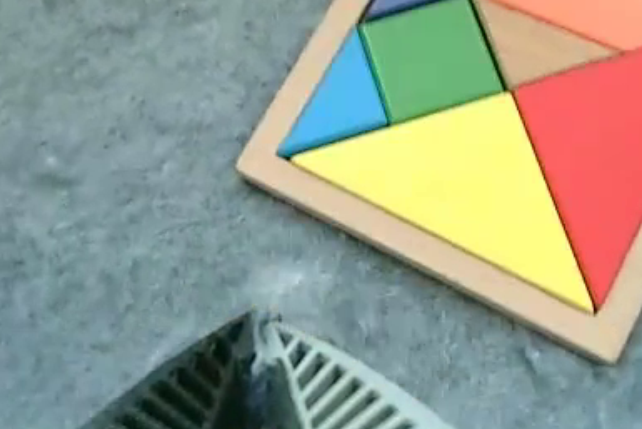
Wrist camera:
Hit the green square seen at x=429, y=57 from its right side, as seen in the image: would it move toward the picture's middle?
yes
Drawing a vertical divider line midway between the big yellow triangle seen at x=457, y=184 and the big red triangle seen at x=621, y=156, which side of it is the big yellow triangle seen at x=457, y=184 on, left or right?
left
If I flick the green square seen at x=429, y=57 sideways toward whichever left-or-right border of the image is farthest, does it go right or left?
left
Which way does the light blue triangle seen at x=341, y=99 slide in the picture if it's pulled away from the big yellow triangle seen at x=457, y=184, right or left?
left
If someone claimed the green square seen at x=429, y=57 is smaller than the square wooden tray seen at x=426, y=249, would they be in error?
no
Rotate the picture 90 degrees clockwise: which edge, top or bottom, is the square wooden tray seen at x=426, y=249 now closer to?
bottom
